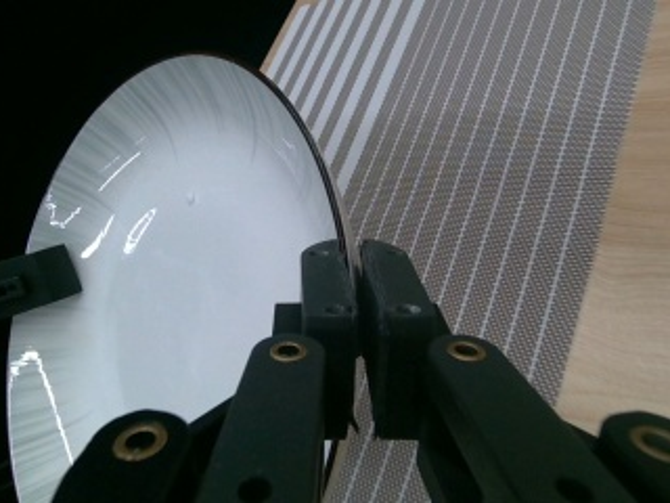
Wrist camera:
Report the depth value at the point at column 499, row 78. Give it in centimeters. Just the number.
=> 28.3
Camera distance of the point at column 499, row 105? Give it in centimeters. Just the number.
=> 27.5
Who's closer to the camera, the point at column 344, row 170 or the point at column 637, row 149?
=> point at column 637, row 149
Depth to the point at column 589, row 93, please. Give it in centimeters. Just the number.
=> 24.8
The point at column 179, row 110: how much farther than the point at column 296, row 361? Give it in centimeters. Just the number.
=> 11.0
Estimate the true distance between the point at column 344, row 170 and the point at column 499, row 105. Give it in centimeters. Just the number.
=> 10.6
